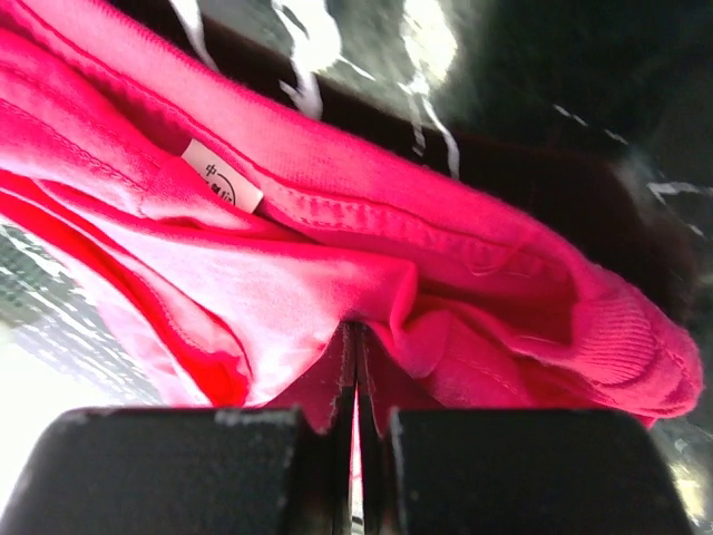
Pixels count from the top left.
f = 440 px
Prompt: the camera and point 550,171 less than 4 centimeters apart? Answer yes or no.
Response: no

Prompt: Seen from the camera, which is farther off, point 362,134 or point 647,512?
Response: point 362,134

Prompt: Check whether the distance from the camera to point 443,144 is below 10 centimeters. Answer yes or no.
Response: yes

